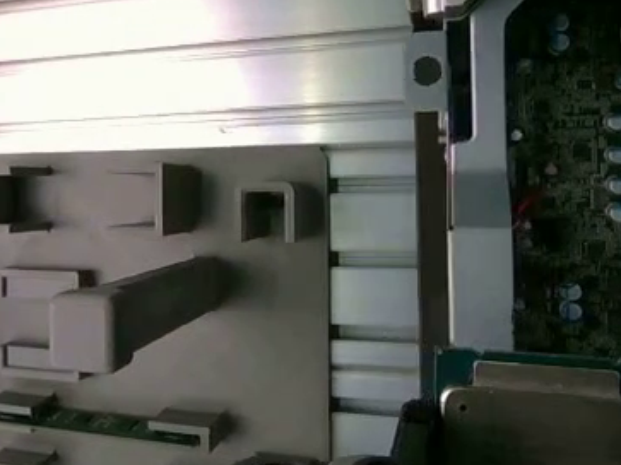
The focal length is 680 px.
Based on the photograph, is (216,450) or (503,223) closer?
(503,223)

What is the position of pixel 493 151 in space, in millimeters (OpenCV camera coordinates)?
(49, -22, 189)

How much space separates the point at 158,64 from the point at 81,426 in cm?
19.4

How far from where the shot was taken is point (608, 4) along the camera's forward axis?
28.4 cm

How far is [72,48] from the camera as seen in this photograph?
1.185 feet

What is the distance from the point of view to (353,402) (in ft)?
1.14

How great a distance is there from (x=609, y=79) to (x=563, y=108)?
0.02m

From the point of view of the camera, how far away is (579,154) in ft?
0.97

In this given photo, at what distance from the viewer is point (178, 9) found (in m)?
0.35

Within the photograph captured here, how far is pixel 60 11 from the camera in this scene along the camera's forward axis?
36.1cm

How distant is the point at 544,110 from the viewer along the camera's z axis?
29.6 cm

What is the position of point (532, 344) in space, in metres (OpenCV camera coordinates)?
(0.095, 0.047, 0.308)

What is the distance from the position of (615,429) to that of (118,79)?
29.3 cm

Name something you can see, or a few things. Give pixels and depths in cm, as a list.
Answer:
- cpu [548,457]: 15.3 cm

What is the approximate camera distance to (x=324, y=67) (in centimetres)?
33.4

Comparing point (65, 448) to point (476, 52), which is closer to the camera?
point (476, 52)

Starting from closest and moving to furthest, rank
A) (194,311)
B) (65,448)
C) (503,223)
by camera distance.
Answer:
(503,223), (194,311), (65,448)

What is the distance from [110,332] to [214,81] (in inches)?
6.46
